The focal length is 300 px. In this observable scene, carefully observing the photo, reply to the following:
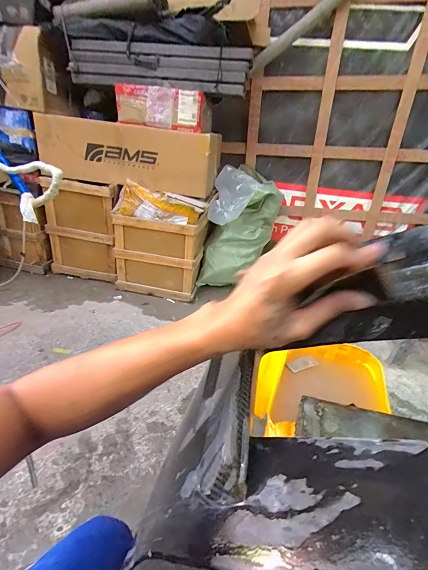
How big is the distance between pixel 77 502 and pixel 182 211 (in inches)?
51.17

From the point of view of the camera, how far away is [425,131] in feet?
6.08

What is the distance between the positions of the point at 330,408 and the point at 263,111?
2080 millimetres

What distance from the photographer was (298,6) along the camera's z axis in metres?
1.69

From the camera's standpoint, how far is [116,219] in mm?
1752

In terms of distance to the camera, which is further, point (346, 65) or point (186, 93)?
point (346, 65)

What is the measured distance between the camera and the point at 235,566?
0.684 ft

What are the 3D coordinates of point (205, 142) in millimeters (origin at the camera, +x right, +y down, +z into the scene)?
(-46, -764, 1585)

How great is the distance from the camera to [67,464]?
917mm

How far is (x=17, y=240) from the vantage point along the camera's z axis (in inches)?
76.29

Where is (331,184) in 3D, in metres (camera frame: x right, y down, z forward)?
(0.835, -0.714, 2.104)

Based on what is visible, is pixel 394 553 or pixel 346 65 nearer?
pixel 394 553

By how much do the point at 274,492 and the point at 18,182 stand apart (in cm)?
192.1

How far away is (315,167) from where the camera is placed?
205.5 centimetres

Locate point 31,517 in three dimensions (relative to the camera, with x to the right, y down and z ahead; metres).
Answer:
(-0.487, 0.619, 0.788)

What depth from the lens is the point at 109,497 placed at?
0.86m

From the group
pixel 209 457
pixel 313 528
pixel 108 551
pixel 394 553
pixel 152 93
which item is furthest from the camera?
pixel 152 93

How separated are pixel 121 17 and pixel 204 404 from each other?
1797 millimetres

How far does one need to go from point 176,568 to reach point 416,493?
0.20 meters

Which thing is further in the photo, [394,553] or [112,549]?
[112,549]

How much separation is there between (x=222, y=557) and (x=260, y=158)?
225.4cm

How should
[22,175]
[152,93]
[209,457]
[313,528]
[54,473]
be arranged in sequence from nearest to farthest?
[313,528] → [209,457] → [54,473] → [152,93] → [22,175]

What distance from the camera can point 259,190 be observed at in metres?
1.85
